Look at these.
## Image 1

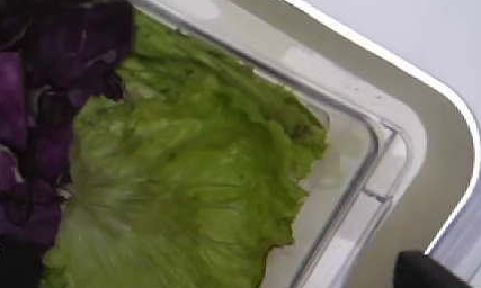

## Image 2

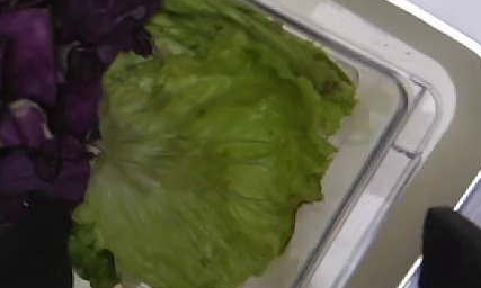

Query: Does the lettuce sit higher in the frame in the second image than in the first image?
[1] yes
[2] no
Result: 1
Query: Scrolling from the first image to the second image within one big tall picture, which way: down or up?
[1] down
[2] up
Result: 1
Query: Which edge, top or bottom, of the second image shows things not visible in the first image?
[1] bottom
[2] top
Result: 1
